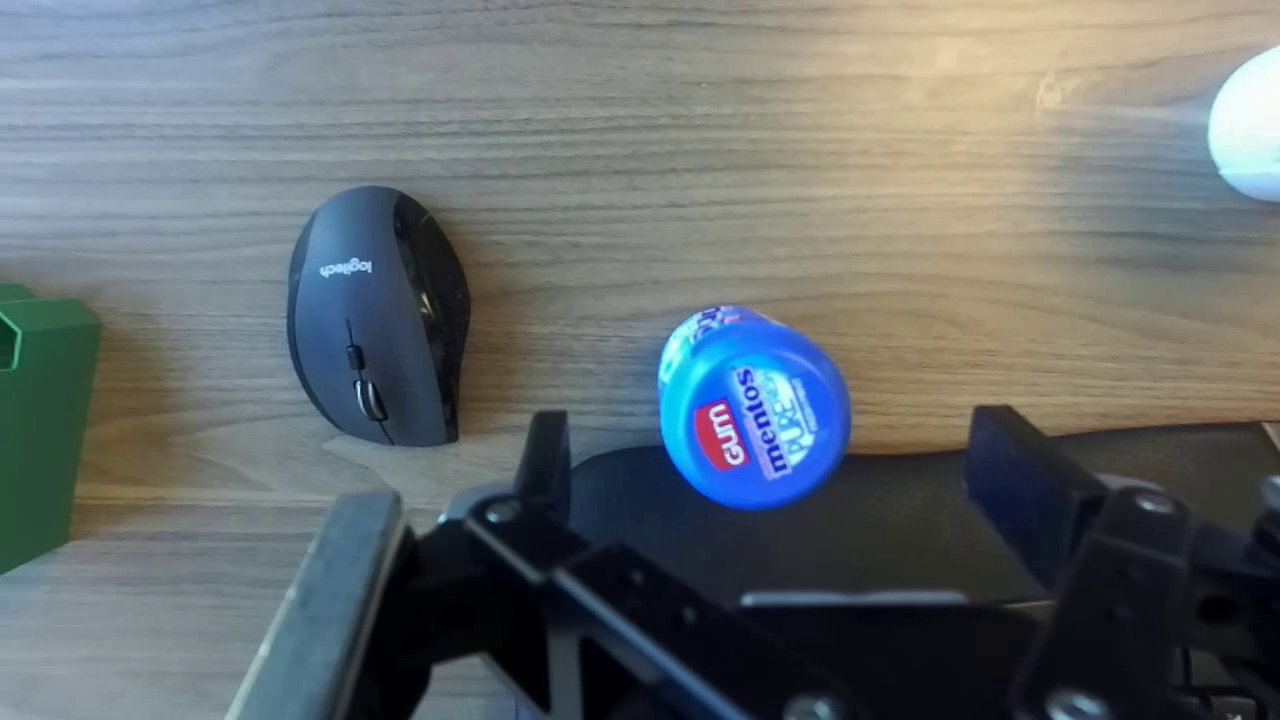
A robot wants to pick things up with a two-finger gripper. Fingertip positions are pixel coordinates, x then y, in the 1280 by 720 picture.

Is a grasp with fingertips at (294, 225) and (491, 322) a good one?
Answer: Yes

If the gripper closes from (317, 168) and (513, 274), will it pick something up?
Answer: No

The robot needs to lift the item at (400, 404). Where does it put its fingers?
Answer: [[284, 319], [488, 318]]

